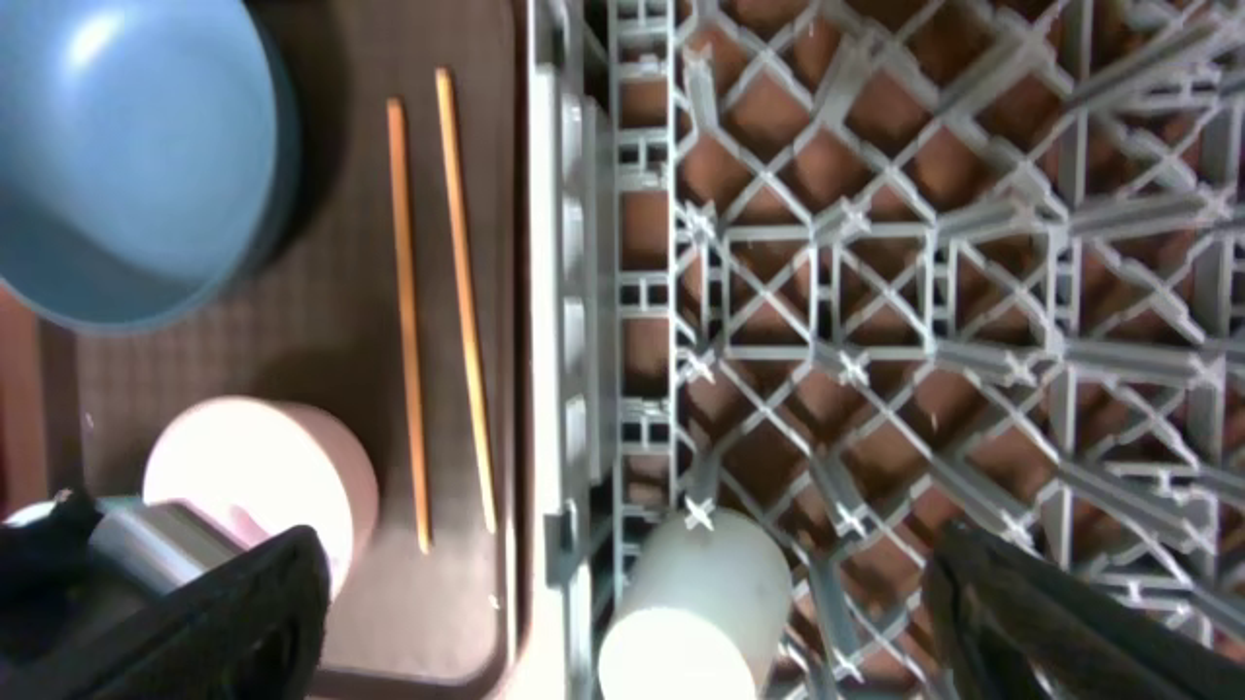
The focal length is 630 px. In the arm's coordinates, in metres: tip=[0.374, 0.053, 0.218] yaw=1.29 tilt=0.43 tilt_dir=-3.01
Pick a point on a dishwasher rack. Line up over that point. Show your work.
Dishwasher rack: at (611, 45)
Where the gripper would land: (699, 399)
Offset right in the picture ≈ -0.041 m
Offset up in the picture ≈ 0.168 m
Picture right, in the arm's axes = (cos(yaw), sin(yaw)) = (cos(1.29), sin(1.29)) = (0.277, 0.961)
Picture up, in the arm's axes = (-sin(yaw), cos(yaw)) = (-0.961, 0.277)
Move = offset right × picture right + offset up × picture up = -0.041 × (0.277, 0.961) + 0.168 × (-0.961, 0.277) = (-0.173, 0.007) m
Target = tip + move = (0.374, 0.053) + (-0.173, 0.007) = (0.201, 0.060) m
Distance to move = √((-0.173)² + 0.007²) = 0.173 m
Already lined up (within 0.02 m)? 0.173 ≥ 0.02, so no
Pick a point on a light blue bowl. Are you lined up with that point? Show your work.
Light blue bowl: at (148, 123)
Where the gripper would land: (699, 399)
Offset right in the picture ≈ -0.313 m
Offset up in the picture ≈ 0.152 m
Picture right, in the arm's axes = (cos(yaw), sin(yaw)) = (cos(1.29), sin(1.29)) = (0.277, 0.961)
Picture up, in the arm's axes = (-sin(yaw), cos(yaw)) = (-0.961, 0.277)
Move = offset right × picture right + offset up × picture up = -0.313 × (0.277, 0.961) + 0.152 × (-0.961, 0.277) = (-0.233, -0.259) m
Target = tip + move = (0.374, 0.053) + (-0.233, -0.259) = (0.141, -0.206) m
Distance to move = √((-0.233)² + (-0.259)²) = 0.348 m
Lined up (within 0.02 m)? 0.348 ≥ 0.02, so no
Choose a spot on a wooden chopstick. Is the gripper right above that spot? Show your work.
Wooden chopstick: at (442, 70)
Where the gripper would land: (699, 399)
Offset right in the picture ≈ -0.131 m
Offset up in the picture ≈ 0.167 m
Picture right, in the arm's axes = (cos(yaw), sin(yaw)) = (cos(1.29), sin(1.29)) = (0.277, 0.961)
Picture up, in the arm's axes = (-sin(yaw), cos(yaw)) = (-0.961, 0.277)
Move = offset right × picture right + offset up × picture up = -0.131 × (0.277, 0.961) + 0.167 × (-0.961, 0.277) = (-0.197, -0.080) m
Target = tip + move = (0.374, 0.053) + (-0.197, -0.080) = (0.177, -0.027) m
Distance to move = √((-0.197)² + (-0.080)²) = 0.213 m
Lined up (within 0.02 m)? 0.213 ≥ 0.02, so no
